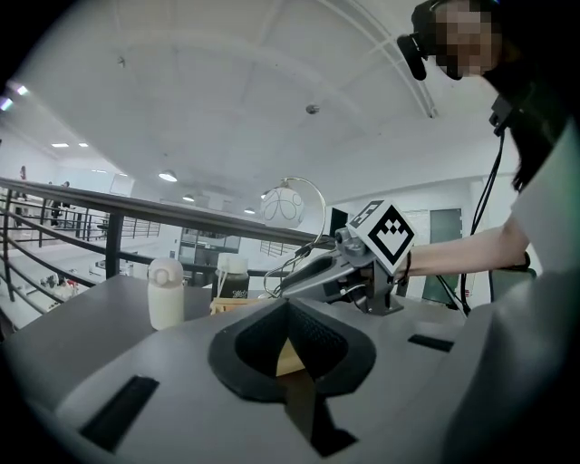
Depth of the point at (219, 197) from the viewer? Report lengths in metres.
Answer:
approx. 5.39 meters
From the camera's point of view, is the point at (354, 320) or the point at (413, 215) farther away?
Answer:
the point at (413, 215)
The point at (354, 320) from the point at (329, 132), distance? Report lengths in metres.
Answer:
approx. 3.63 meters
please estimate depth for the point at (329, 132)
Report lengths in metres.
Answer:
approx. 2.67 meters
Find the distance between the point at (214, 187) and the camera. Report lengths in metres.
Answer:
approx. 5.10 meters
